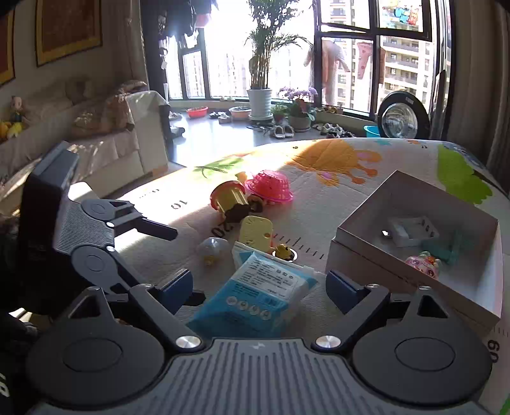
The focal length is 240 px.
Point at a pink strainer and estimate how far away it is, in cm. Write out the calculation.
Position in the image: (270, 185)
Edges: (247, 180), (290, 190)
Span in the image = √((290 - 247)² + (190 - 180)²) = 44 px
Physical span ≈ 7.1 cm
Depth = focal length × physical span / span in the image = 240 × 7.1 / 44 = 38.7 cm
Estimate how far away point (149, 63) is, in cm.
156.6
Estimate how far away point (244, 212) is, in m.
0.333
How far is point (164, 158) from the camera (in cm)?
169.8
